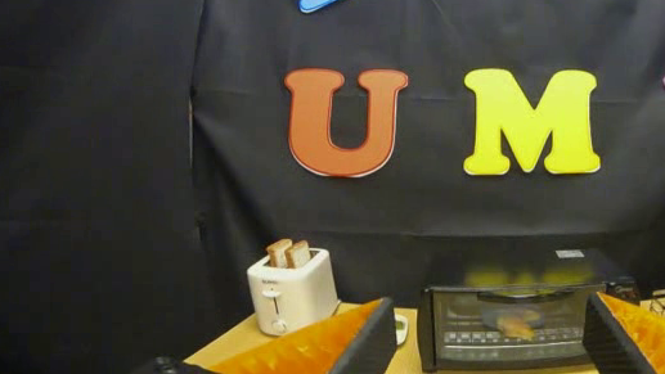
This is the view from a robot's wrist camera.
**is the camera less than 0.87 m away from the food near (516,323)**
yes

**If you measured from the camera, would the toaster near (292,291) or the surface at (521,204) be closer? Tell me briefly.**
Should be the toaster near (292,291).

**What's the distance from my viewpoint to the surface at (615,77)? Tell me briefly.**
0.794 m from the camera.

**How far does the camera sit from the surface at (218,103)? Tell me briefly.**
Estimated at 1.016 m.

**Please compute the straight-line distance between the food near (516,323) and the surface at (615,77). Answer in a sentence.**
It comes to 0.738 m.

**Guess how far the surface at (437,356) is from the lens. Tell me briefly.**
0.570 m from the camera.

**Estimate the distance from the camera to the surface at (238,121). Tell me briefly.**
Maybe 1.025 m.

